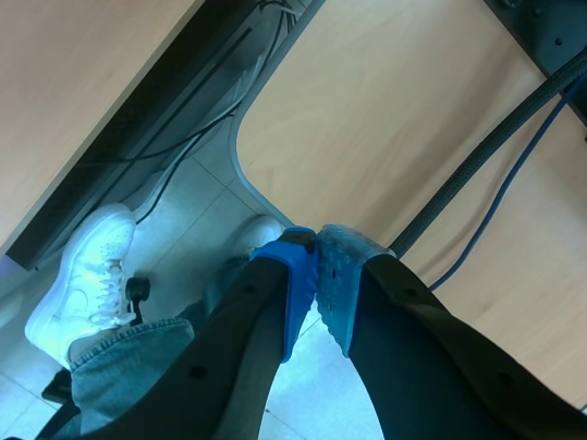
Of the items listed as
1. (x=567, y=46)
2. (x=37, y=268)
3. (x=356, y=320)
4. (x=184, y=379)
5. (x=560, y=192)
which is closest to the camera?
(x=184, y=379)

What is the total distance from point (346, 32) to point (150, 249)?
3.270 ft

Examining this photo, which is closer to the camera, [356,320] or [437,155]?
[356,320]

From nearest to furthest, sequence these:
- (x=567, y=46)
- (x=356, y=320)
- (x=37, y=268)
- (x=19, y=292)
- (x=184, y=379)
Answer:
(x=184, y=379) → (x=356, y=320) → (x=567, y=46) → (x=37, y=268) → (x=19, y=292)

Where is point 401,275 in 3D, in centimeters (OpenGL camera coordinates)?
(2.5, -1.3, -9.9)

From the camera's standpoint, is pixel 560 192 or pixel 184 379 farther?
pixel 560 192

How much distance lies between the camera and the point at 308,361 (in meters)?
1.331

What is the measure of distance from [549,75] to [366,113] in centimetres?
15.4

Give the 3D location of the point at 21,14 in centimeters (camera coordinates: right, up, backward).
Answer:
(-23.0, 17.3, -35.3)

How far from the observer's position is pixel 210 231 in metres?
1.198

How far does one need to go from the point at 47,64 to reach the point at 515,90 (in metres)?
0.404

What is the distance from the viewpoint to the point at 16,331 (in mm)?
1262

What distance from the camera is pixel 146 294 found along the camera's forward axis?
1.205 m

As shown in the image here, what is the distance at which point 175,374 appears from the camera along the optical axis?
66mm

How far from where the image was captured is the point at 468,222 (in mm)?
402

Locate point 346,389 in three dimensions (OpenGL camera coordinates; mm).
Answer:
(171, -545, -1370)

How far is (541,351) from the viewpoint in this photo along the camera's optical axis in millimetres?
441

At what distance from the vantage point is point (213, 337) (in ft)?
0.245

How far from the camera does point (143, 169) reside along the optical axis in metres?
0.722

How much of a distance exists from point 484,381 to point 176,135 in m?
0.666

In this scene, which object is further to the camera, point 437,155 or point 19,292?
point 19,292

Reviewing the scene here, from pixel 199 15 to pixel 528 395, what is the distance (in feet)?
1.685

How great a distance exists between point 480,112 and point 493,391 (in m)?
0.357
